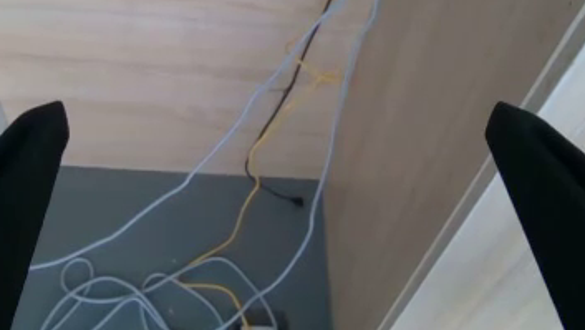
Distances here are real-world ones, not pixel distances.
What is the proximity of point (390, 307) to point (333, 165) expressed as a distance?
38.9 centimetres

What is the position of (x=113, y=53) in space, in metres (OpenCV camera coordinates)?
(-0.308, -0.190, 0.932)

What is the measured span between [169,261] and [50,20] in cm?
48.7

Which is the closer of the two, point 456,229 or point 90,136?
point 456,229

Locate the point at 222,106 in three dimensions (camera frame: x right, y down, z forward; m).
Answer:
(-0.129, -0.107, 1.036)

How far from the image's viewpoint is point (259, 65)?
96.2 cm

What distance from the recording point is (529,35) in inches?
17.99

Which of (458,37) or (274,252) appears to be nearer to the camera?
(458,37)

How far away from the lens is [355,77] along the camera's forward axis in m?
0.95

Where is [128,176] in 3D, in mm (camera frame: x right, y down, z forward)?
(-343, 27, 1146)

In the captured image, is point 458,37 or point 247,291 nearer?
point 458,37

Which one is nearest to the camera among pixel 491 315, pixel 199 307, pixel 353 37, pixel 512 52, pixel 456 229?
pixel 512 52

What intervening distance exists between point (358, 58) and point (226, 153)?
0.35 m

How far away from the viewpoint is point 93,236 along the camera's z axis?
3.494 ft

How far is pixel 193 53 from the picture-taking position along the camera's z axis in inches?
36.92

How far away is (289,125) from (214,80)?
0.583 ft

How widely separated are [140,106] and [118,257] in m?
0.29

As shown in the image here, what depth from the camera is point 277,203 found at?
3.791ft

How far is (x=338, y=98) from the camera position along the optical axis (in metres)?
1.02

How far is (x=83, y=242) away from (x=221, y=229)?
0.883ft

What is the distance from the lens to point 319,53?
94.2 centimetres

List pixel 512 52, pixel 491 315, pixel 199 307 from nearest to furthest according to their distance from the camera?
1. pixel 512 52
2. pixel 491 315
3. pixel 199 307

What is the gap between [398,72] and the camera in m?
0.75
